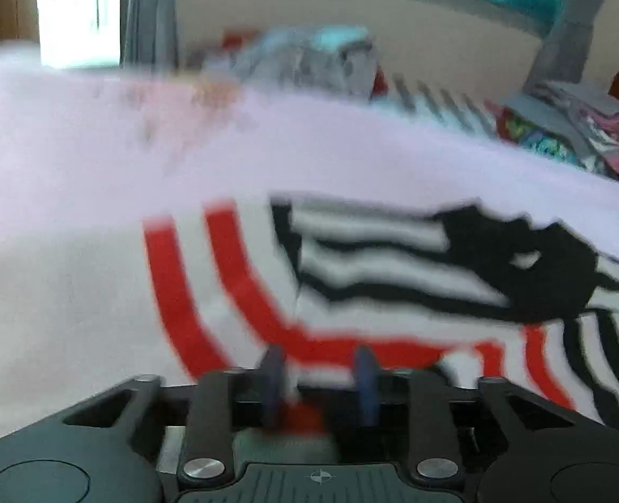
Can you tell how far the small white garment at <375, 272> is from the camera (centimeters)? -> Somewhere near 22.7 cm.
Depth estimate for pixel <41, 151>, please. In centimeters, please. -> 27.4 cm.
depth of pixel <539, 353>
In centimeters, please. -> Roughly 19.2 cm.
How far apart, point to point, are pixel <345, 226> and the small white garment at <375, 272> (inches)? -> Best guess: 1.6 in.
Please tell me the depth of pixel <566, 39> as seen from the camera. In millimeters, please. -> Approximately 1342 mm.
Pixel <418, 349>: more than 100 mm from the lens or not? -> Yes
